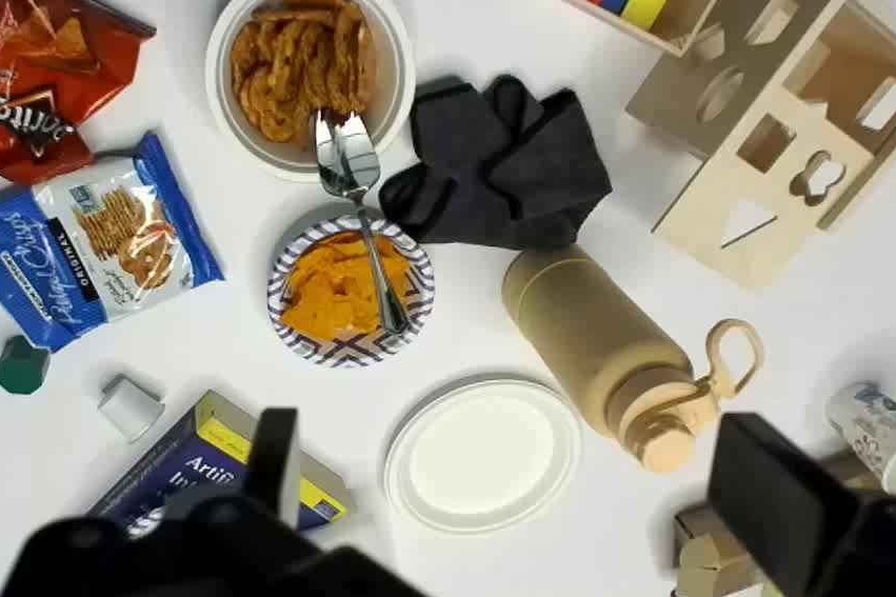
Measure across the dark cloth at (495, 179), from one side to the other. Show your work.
Physical span ≈ 14.3 cm
Edge pixels: (491, 246), (503, 76)
Span in the image = √((503 - 491)² + (246 - 76)²) = 170 px
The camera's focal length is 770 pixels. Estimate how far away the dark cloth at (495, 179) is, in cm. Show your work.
Distance = focal length · physical span / span in the image = 770 · 14.3 / 170 = 64.8 cm
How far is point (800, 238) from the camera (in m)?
0.619
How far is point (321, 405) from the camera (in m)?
0.792
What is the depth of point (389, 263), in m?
0.689
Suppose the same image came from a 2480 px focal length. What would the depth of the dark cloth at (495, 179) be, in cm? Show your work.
Distance = focal length · physical span / span in the image = 2480 · 14.3 / 170 = 208.6 cm
